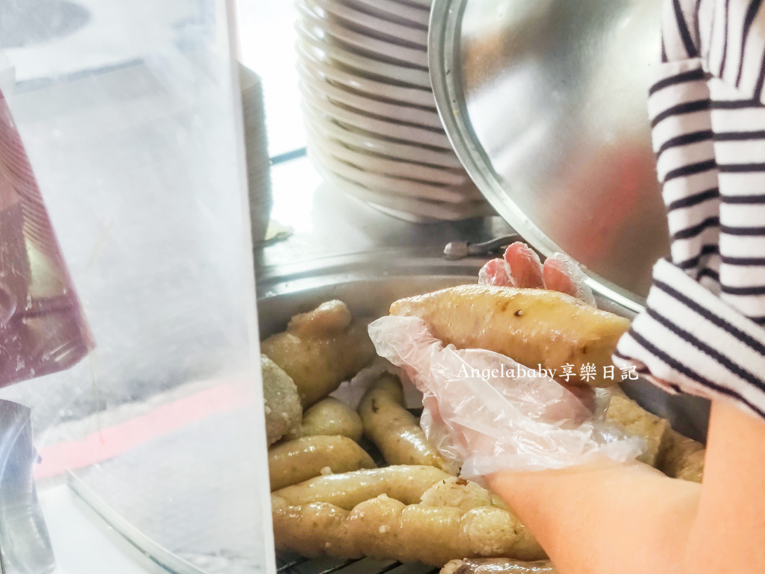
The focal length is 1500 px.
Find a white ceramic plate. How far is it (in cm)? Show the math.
Position in the image: (401, 202)
Edges: (313, 165), (486, 214)
Size in the image = √((486 - 313)² + (214 - 165)²) = 180 px
True size ≈ 19.0 cm
Depth = focal length · true size / size in the image = 1500 · 19.0 / 180 = 158.3 cm
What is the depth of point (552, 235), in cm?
129.1
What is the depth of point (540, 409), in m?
1.00
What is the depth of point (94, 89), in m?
0.73
